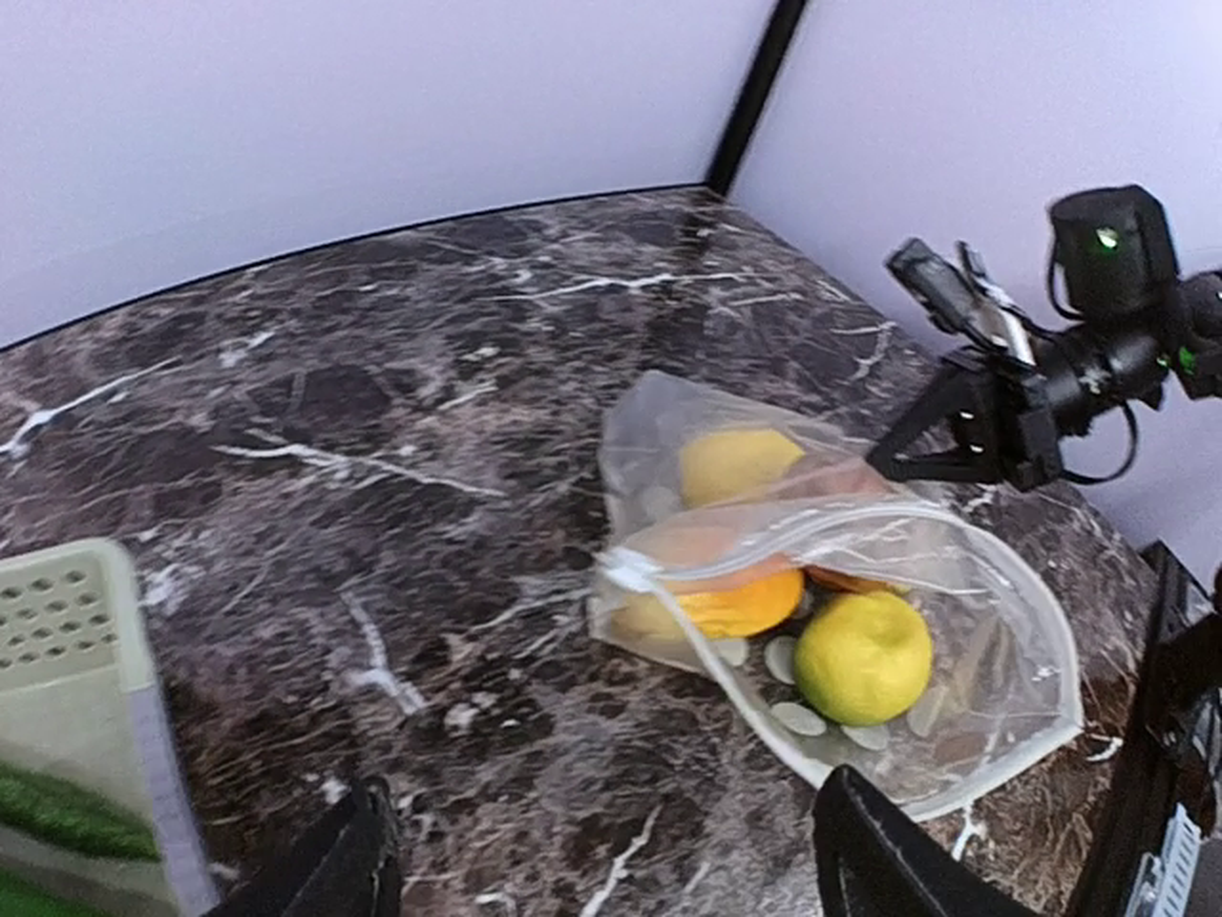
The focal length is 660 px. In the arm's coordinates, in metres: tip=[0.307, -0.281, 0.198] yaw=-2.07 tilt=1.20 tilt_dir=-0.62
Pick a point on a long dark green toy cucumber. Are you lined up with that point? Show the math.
Long dark green toy cucumber: at (90, 816)
Going straight down, the gripper lands at: (480, 903)
Offset right in the image ≈ -0.166 m
Offset up in the image ≈ -0.001 m
Image right, in the arm's axes = (cos(yaw), sin(yaw)) = (cos(-2.07), sin(-2.07)) = (-0.479, -0.878)
Image up, in the arm's axes = (-sin(yaw), cos(yaw)) = (0.878, -0.479)
Move = offset right * image right + offset up * image up = -0.166 * (-0.479, -0.878) + (-0.001) * (0.878, -0.479) = (0.079, 0.146) m
Target = tip + move = (0.307, -0.281) + (0.079, 0.146) = (0.386, -0.135) m
Length of the move = sqrt(0.079^2 + 0.146^2) = 0.166 m
Lined up (within 0.02 m)? 0.166 >= 0.02, so no
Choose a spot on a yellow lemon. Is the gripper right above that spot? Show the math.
Yellow lemon: at (728, 463)
Going straight down, the gripper lands at: (480, 903)
Offset right in the image ≈ 0.114 m
Offset up in the image ≈ 0.227 m
Image right, in the arm's axes = (cos(yaw), sin(yaw)) = (cos(-2.07), sin(-2.07)) = (-0.479, -0.878)
Image up, in the arm's axes = (-sin(yaw), cos(yaw)) = (0.878, -0.479)
Move = offset right * image right + offset up * image up = 0.114 * (-0.479, -0.878) + 0.227 * (0.878, -0.479) = (0.145, -0.209) m
Target = tip + move = (0.307, -0.281) + (0.145, -0.209) = (0.452, -0.490) m
Length of the move = sqrt(0.145^2 + (-0.209)^2) = 0.254 m
Lined up (within 0.02 m)? 0.254 >= 0.02, so no
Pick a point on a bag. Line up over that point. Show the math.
Bag: at (812, 476)
Going straight down, the gripper lands at: (480, 903)
Offset right in the image ≈ 0.159 m
Offset up in the image ≈ 0.216 m
Image right, in the arm's axes = (cos(yaw), sin(yaw)) = (cos(-2.07), sin(-2.07)) = (-0.479, -0.878)
Image up, in the arm's axes = (-sin(yaw), cos(yaw)) = (0.878, -0.479)
Move = offset right * image right + offset up * image up = 0.159 * (-0.479, -0.878) + 0.216 * (0.878, -0.479) = (0.113, -0.243) m
Target = tip + move = (0.307, -0.281) + (0.113, -0.243) = (0.420, -0.524) m
Length of the move = sqrt(0.113^2 + (-0.243)^2) = 0.268 m
Lined up before moving (within 0.02 m)? 0.268 >= 0.02, so no
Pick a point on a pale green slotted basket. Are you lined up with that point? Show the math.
Pale green slotted basket: at (83, 711)
Going straight down, the gripper lands at: (480, 903)
Offset right in the image ≈ -0.188 m
Offset up in the image ≈ 0.044 m
Image right, in the arm's axes = (cos(yaw), sin(yaw)) = (cos(-2.07), sin(-2.07)) = (-0.479, -0.878)
Image up, in the arm's axes = (-sin(yaw), cos(yaw)) = (0.878, -0.479)
Move = offset right * image right + offset up * image up = -0.188 * (-0.479, -0.878) + 0.044 * (0.878, -0.479) = (0.129, 0.144) m
Target = tip + move = (0.307, -0.281) + (0.129, 0.144) = (0.436, -0.137) m
Length of the move = sqrt(0.129^2 + 0.144^2) = 0.193 m
Lined up (within 0.02 m)? 0.193 >= 0.02, so no
